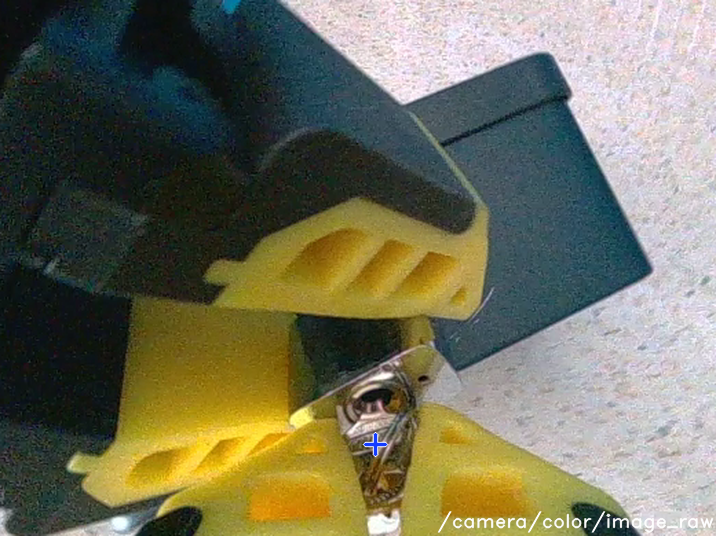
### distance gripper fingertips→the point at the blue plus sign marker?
Approx. 1.2 centimeters.

